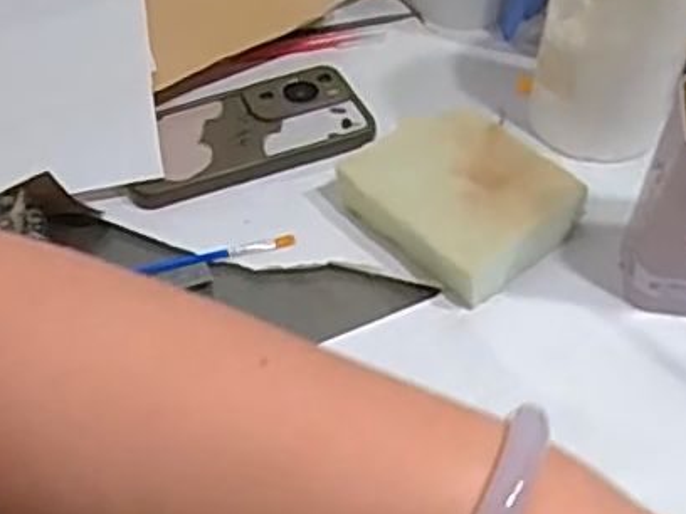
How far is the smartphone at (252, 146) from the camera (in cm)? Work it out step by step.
Opposite edges: (127, 188), (372, 117)
Physical size parallel to the image plane ≈ 16.6 cm
Size in the image = sqrt((372 - 127)^2 + (188 - 117)^2) = 255 px
Focal length ≈ 950 px
Distance = focal length * physical size / size in the image = 950 * 16.6 / 255 = 61.8 cm
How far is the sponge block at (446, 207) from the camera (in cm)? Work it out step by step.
Opposite edges: (388, 133), (540, 259)
Physical size parallel to the image plane ≈ 11.5 cm
Size in the image = sqrt((540 - 388)^2 + (259 - 133)^2) = 197 px
Distance = focal length * physical size / size in the image = 950 * 11.5 / 197 = 55.5 cm
